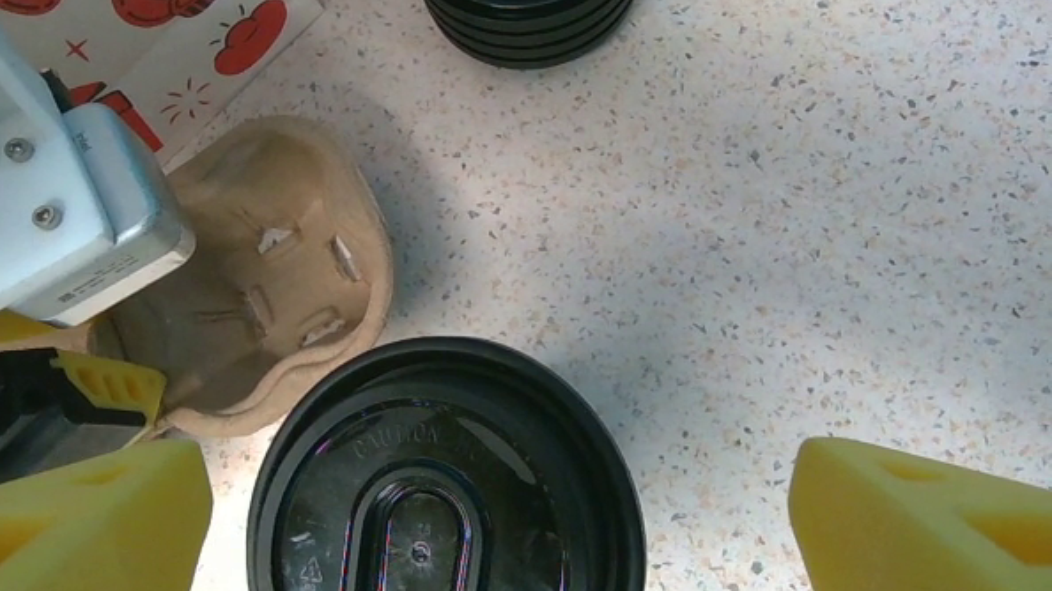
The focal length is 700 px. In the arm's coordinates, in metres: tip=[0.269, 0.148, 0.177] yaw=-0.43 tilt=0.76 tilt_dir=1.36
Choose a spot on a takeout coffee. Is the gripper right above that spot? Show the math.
Takeout coffee: at (445, 491)
Where the gripper would land: (547, 452)
Offset right in the picture ≈ -0.021 m
Offset up in the picture ≈ -0.007 m
Picture right, in the arm's axes = (cos(yaw), sin(yaw)) = (cos(-0.43), sin(-0.43)) = (0.909, -0.417)
Picture up, in the arm's axes = (-sin(yaw), cos(yaw)) = (0.417, 0.909)
Move = offset right * picture right + offset up * picture up = -0.021 * (0.909, -0.417) + (-0.007) * (0.417, 0.909) = (-0.022, 0.002) m
Target = tip + move = (0.269, 0.148) + (-0.022, 0.002) = (0.247, 0.150) m
Length of the move = sqrt((-0.022)^2 + 0.002^2) = 0.022 m
Lined up (within 0.02 m)? 0.022 >= 0.02, so no
